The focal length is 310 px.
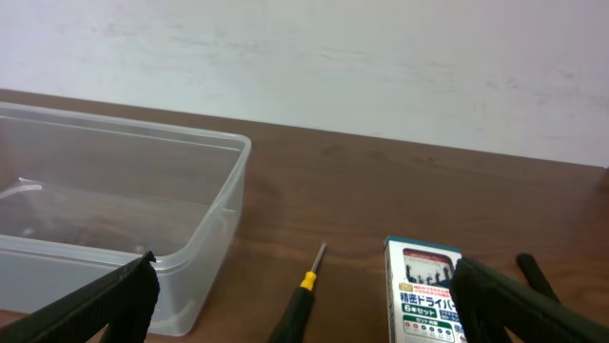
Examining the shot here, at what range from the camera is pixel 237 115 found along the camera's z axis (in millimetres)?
611

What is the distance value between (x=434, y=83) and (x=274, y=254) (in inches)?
16.54

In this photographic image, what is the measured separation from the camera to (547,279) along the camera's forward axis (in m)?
0.332

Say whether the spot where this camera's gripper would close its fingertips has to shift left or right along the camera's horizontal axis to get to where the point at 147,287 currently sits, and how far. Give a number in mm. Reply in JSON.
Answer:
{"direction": "left", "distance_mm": 46}

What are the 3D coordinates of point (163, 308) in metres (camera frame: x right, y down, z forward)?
(-0.098, 0.097, 0.217)

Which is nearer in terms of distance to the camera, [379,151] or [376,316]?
[376,316]

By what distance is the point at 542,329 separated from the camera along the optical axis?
0.196 ft

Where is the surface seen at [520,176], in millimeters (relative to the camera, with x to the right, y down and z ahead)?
(382, 11, 536)

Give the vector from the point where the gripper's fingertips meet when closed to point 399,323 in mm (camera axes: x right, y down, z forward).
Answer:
(79, 89, 154)

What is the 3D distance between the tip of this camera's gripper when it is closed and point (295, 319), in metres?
0.182

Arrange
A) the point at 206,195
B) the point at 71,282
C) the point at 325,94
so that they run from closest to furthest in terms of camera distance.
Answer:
1. the point at 71,282
2. the point at 206,195
3. the point at 325,94

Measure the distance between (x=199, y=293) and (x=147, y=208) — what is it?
0.535ft

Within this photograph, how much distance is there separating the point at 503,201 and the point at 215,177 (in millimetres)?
418

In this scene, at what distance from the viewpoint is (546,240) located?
0.391 m

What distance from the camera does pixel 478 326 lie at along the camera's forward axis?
0.081 meters

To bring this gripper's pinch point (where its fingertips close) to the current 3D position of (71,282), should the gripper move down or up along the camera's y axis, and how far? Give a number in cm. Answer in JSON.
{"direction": "down", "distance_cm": 4.1}

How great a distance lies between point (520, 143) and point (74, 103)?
89.3cm

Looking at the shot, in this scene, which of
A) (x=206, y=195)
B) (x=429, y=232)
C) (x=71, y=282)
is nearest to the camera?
(x=71, y=282)

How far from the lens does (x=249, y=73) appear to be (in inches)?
22.17

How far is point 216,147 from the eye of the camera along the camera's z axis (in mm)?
314

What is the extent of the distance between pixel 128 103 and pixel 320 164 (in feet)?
1.371

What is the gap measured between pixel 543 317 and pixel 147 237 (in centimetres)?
34.5

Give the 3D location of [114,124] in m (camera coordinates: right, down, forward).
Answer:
(-0.199, -0.049, 0.327)

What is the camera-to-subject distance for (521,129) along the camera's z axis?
0.577 m

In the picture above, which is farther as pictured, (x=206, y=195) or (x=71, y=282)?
(x=206, y=195)

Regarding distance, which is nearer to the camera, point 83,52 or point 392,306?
point 392,306

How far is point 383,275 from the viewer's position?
1.043 feet
